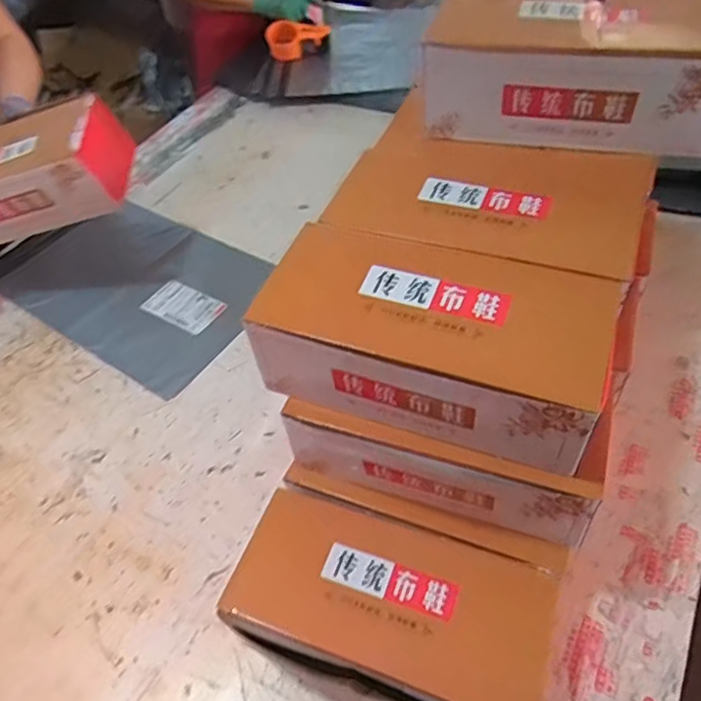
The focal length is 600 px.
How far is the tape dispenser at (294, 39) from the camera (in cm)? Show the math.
Edges: (265, 29), (327, 37)
Actual size ≈ 15.0 cm
Apparent size = √((327 - 265)² + (37 - 29)²) = 63 px
Distance = focal length · actual size / apparent size = 600 · 15.0 / 63 = 142.9 cm
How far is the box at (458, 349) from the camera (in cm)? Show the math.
Edges: (252, 301), (607, 390)
Actual size ≈ 33.0 cm
Apparent size = √((607 - 252)² + (390 - 301)²) = 366 px
Distance = focal length · actual size / apparent size = 600 · 33.0 / 366 = 54.1 cm
